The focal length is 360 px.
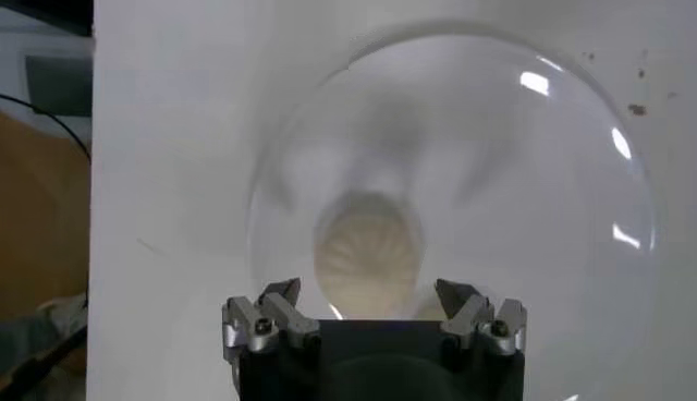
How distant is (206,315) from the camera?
0.30 m

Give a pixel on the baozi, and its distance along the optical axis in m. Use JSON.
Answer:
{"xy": [367, 253], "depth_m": 0.293}

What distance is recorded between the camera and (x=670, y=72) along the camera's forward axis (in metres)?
0.29

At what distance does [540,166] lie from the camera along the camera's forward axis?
289mm

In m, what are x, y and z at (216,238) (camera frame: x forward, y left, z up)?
(0.293, 0.112, -0.030)

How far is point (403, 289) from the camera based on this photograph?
29.6 centimetres

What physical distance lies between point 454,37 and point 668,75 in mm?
184

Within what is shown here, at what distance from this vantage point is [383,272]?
0.29 m

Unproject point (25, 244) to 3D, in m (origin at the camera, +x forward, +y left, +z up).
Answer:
(0.962, 0.889, -0.116)

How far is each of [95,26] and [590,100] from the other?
394mm

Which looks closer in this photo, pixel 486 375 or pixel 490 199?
pixel 486 375

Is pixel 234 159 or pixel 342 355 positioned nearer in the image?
pixel 342 355

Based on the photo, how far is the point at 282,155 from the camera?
0.27m

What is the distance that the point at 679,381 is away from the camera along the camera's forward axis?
309mm

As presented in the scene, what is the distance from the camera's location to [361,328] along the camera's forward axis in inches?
6.32

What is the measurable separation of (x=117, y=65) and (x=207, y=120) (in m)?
0.08

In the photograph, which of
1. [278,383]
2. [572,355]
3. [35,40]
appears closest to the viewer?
[278,383]

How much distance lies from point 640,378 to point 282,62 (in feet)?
1.33
